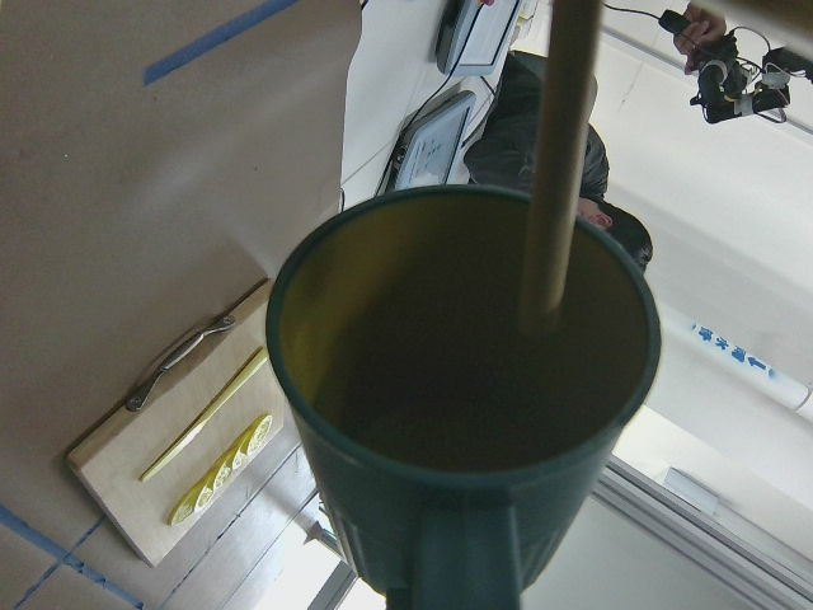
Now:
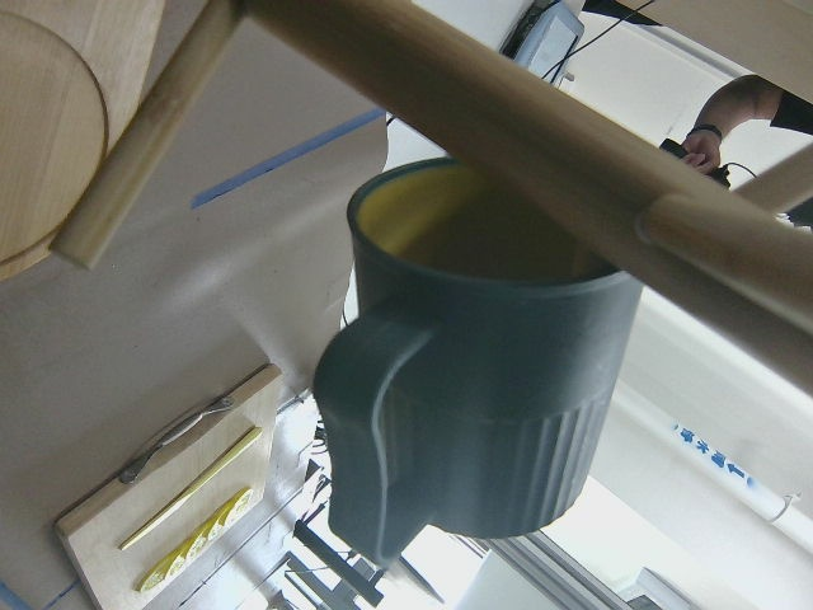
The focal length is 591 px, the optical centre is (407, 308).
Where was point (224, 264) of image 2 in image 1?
[196, 158]
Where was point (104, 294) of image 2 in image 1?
[63, 190]
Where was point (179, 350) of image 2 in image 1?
[164, 261]
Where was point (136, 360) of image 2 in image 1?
[117, 272]
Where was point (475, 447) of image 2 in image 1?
moved
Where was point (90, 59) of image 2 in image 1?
out of view
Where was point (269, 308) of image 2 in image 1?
[257, 213]
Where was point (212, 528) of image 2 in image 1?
[235, 456]
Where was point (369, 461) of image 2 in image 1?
moved
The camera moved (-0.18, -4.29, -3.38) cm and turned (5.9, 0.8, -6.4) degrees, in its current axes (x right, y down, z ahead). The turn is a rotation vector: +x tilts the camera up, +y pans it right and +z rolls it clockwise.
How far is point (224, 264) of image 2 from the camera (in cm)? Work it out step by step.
Same point in image 1: (196, 158)
Lens distortion: small
Without the rotation = (196, 158) rotated by (-5.9, -0.8, 6.4) degrees = (206, 198)
Disparity in y = 198 - 264 = -66 px
Pixels from centre = 198 - 308 = -110 px
Depth = (focal length * move down - pixels from centre * move ahead) / disparity = (591 * (-4.29) - (-110) * (-3.38)) / (-66) = (-2535.39 - 371.8) / (-66) = -2907.19 / (-66) = 44.0 cm
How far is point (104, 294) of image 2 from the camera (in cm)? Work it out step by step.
Same point in image 1: (63, 190)
Lens distortion: small
Without the rotation = (63, 190) rotated by (-5.9, -0.8, 6.4) degrees = (70, 214)
Disparity in y = 214 - 294 = -80 px
Pixels from centre = 214 - 308 = -94 px
Depth = (focal length * move down - pixels from centre * move ahead) / disparity = (591 * (-4.29) - (-94) * (-3.38)) / (-80) = (-2535.39 - 317.72) / (-80) = -2853.11 / (-80) = 35.7 cm
